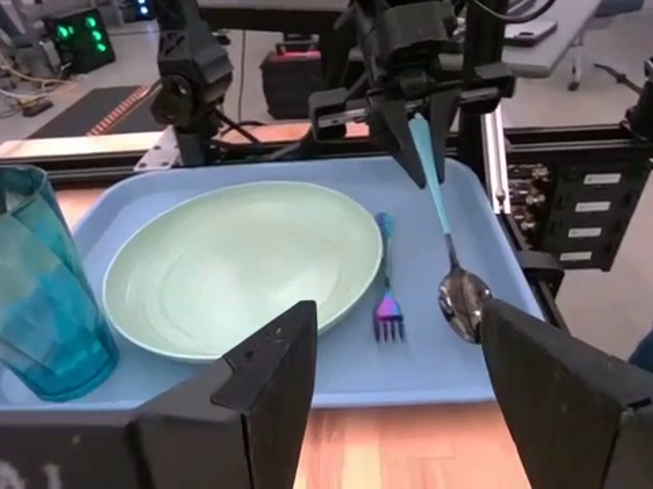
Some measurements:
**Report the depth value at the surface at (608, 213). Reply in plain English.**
Relative to the camera, the surface at (608, 213) sits at a depth of 582 mm.

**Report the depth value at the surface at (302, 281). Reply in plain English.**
Relative to the camera, the surface at (302, 281) sits at a depth of 410 mm.

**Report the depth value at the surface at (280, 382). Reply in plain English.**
Relative to the camera, the surface at (280, 382) sits at a depth of 76 mm.

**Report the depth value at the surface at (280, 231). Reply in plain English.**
Relative to the camera, the surface at (280, 231) sits at a depth of 470 mm.

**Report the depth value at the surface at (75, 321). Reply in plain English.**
Relative to the camera, the surface at (75, 321) sits at a depth of 316 mm.

